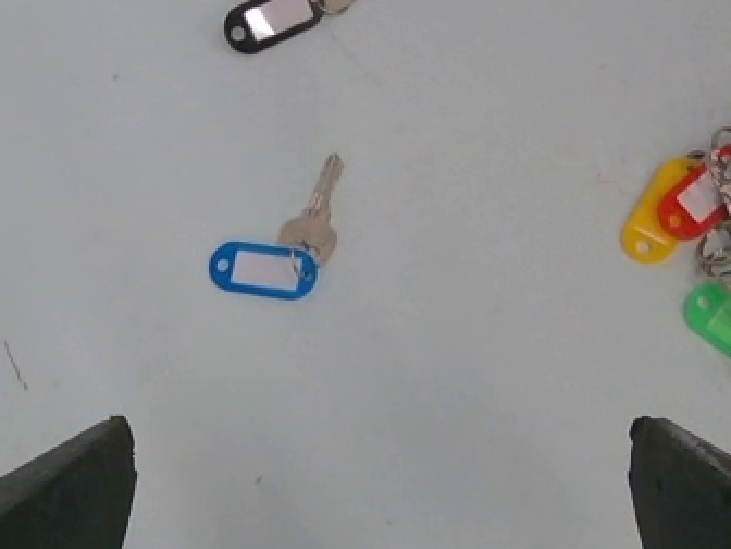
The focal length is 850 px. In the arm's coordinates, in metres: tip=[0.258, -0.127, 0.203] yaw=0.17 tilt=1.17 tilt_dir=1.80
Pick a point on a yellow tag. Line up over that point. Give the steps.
Yellow tag: pixel (649, 245)
Going straight down, the gripper lands at: (455, 522)
Gap right in the image ≈ 0.084 m
Gap up in the image ≈ 0.108 m
Image right, in the arm's axes = (cos(yaw), sin(yaw)) = (cos(0.17), sin(0.17)) = (0.986, 0.169)
Image up, in the arm's axes = (-sin(yaw), cos(yaw)) = (-0.169, 0.986)
Move = gap right · image right + gap up · image up = 0.084 · (0.986, 0.169) + 0.108 · (-0.169, 0.986) = (0.065, 0.121) m
Goal = tip + move = (0.258, -0.127) + (0.065, 0.121) = (0.323, -0.006) m
Distance to move = √(0.065² + 0.121²) = 0.137 m
Already lined up (within 0.02 m)? 0.137 ≥ 0.02, so no
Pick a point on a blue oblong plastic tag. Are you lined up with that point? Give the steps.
Blue oblong plastic tag: pixel (262, 269)
Going straight down, the gripper lands at: (455, 522)
Gap right in the image ≈ -0.079 m
Gap up in the image ≈ 0.107 m
Image right, in the arm's axes = (cos(yaw), sin(yaw)) = (cos(0.17), sin(0.17)) = (0.986, 0.169)
Image up, in the arm's axes = (-sin(yaw), cos(yaw)) = (-0.169, 0.986)
Move = gap right · image right + gap up · image up = -0.079 · (0.986, 0.169) + 0.107 · (-0.169, 0.986) = (-0.096, 0.092) m
Goal = tip + move = (0.258, -0.127) + (-0.096, 0.092) = (0.162, -0.035) m
Distance to move = √((-0.096)² + 0.092²) = 0.133 m
Lined up (within 0.02 m)? 0.133 ≥ 0.02, so no
